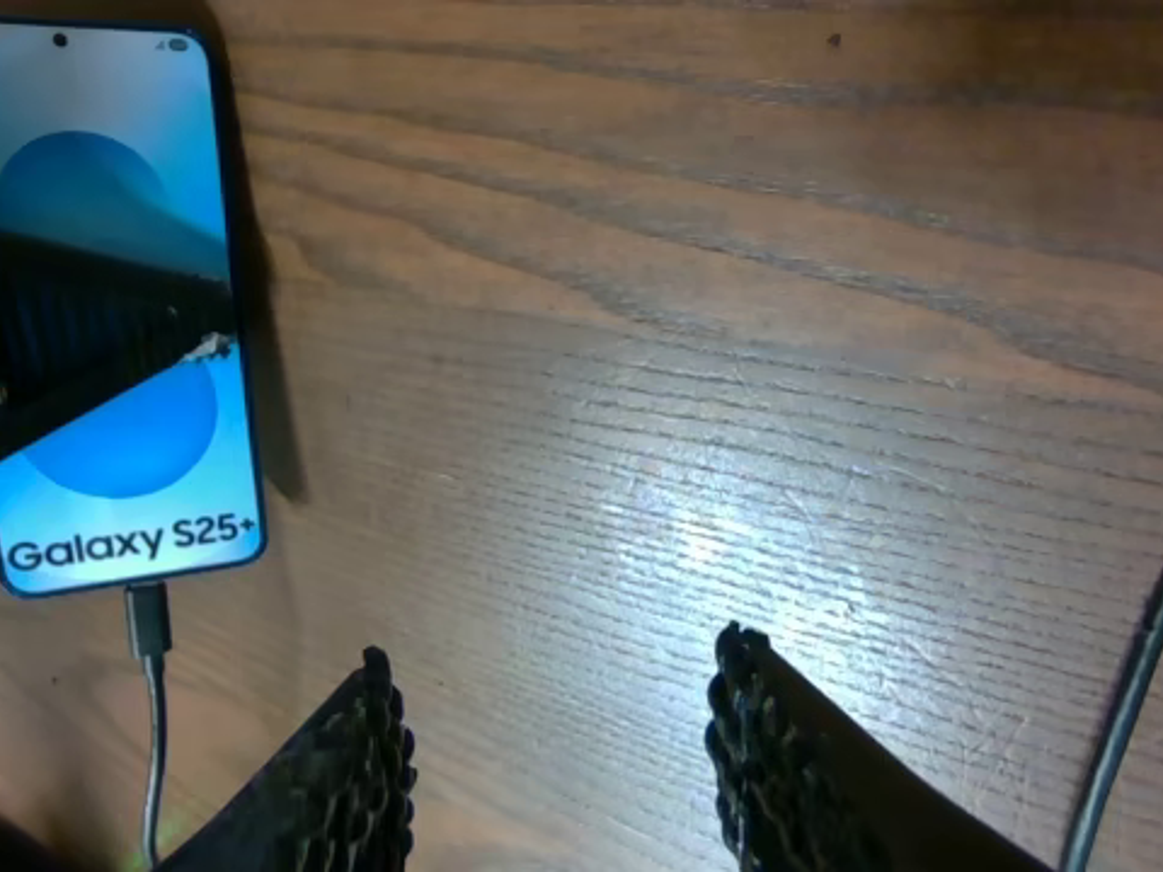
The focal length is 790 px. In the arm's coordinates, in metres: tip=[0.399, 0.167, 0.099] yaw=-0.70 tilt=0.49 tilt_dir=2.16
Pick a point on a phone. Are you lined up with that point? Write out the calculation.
Phone: pixel (64, 144)
Going straight down, the gripper lands at: (744, 458)
Offset right in the image: about -0.178 m
Offset up in the image: about 0.073 m
Image right, in the arm's axes = (cos(yaw), sin(yaw)) = (cos(-0.70), sin(-0.70)) = (0.765, -0.644)
Image up, in the arm's axes = (-sin(yaw), cos(yaw)) = (0.644, 0.765)
Move = offset right * image right + offset up * image up = -0.178 * (0.765, -0.644) + 0.073 * (0.644, 0.765) = (-0.089, 0.170) m
New position = tip + move = (0.399, 0.167) + (-0.089, 0.170) = (0.310, 0.337) m
Distance to move = sqrt((-0.089)^2 + 0.170^2) = 0.192 m
Lined up (within 0.02 m)? 0.192 >= 0.02, so no
